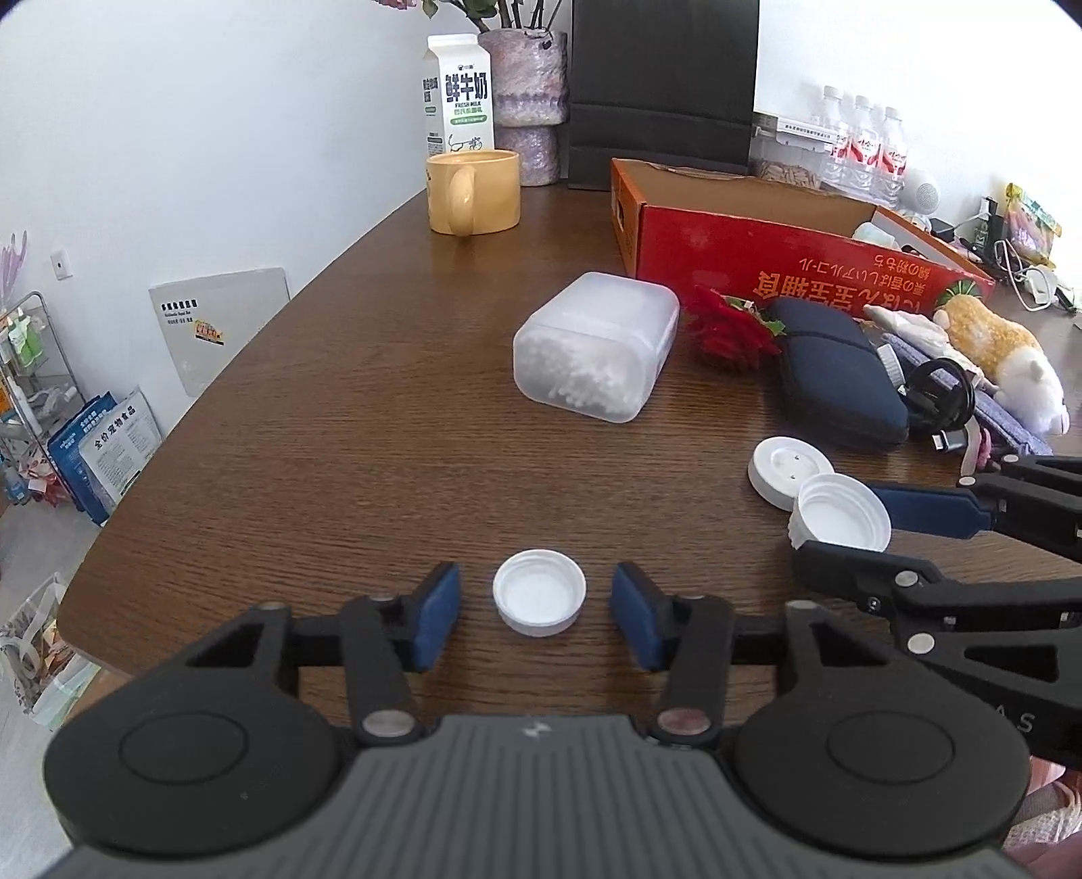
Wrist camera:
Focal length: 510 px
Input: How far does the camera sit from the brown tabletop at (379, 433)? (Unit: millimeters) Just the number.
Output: 234
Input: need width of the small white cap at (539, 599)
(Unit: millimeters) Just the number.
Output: 30
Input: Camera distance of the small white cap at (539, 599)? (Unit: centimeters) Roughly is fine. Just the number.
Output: 16
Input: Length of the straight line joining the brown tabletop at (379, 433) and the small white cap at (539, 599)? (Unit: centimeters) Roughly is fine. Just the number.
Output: 12
